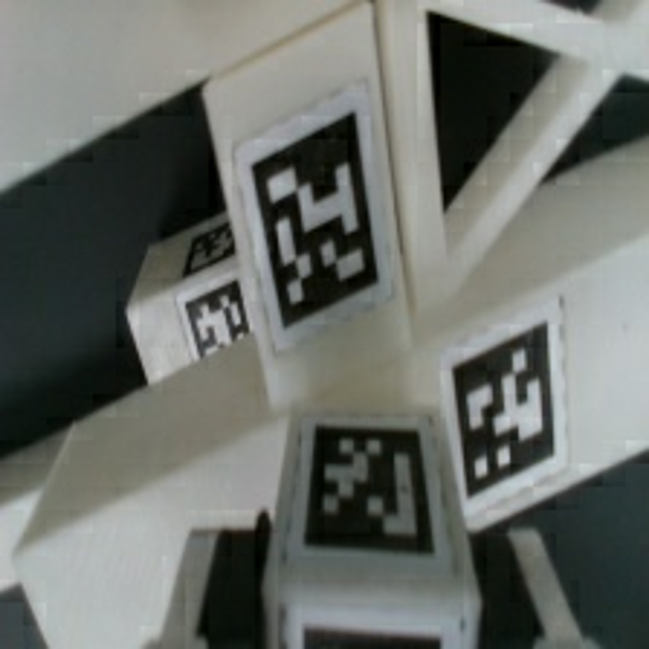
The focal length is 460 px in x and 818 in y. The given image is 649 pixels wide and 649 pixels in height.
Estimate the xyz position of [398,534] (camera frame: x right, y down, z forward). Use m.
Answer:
(0.010, 0.018, 0.068)

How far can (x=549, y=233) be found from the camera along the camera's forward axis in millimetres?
110

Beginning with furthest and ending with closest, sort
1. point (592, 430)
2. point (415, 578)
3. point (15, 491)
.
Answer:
1. point (15, 491)
2. point (592, 430)
3. point (415, 578)

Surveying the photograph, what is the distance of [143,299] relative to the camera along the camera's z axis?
0.560ft

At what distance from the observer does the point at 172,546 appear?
4.09 inches

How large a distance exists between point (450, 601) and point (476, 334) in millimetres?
43

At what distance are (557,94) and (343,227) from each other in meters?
0.052

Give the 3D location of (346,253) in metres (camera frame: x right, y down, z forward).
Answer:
(0.003, -0.008, 0.093)

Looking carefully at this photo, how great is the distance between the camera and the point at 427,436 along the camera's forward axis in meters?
0.079

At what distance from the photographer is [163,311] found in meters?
0.171

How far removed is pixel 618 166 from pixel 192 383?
116 mm

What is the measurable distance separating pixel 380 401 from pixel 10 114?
0.079m

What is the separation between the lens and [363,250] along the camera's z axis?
3.66 inches

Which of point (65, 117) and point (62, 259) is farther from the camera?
point (62, 259)

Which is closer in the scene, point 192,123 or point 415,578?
point 415,578

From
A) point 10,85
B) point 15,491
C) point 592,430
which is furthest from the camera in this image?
point 15,491

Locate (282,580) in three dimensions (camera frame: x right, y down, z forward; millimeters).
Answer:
(-6, 20, 63)

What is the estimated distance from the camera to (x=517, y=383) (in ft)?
0.331

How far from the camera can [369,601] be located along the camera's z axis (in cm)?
6.3

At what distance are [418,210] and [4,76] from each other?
8.1 cm

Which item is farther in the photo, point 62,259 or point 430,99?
point 62,259

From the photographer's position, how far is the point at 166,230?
0.193m

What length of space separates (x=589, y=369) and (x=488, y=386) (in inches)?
0.88
